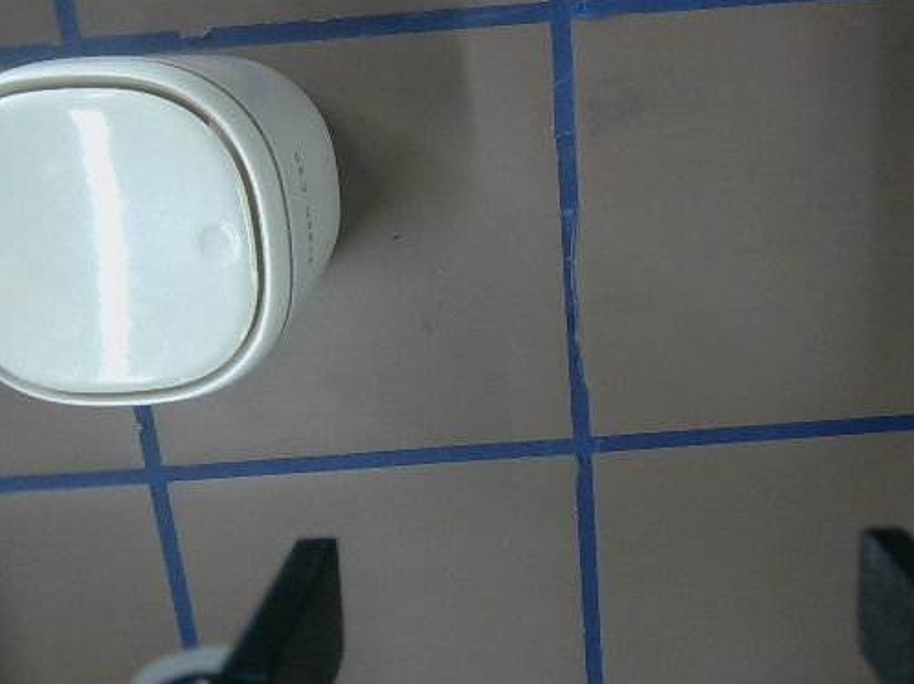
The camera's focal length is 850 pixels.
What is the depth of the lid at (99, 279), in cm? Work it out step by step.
True size ~ 11.1 cm
Edges: (99, 88), (99, 391)
Size in the image = 391 - 88 = 303 px
Distance from the camera = focal length * true size / size in the image = 850 * 11.1 / 303 = 31.1 cm
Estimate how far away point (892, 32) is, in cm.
41.8
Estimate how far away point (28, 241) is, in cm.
30.2
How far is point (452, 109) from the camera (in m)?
0.426
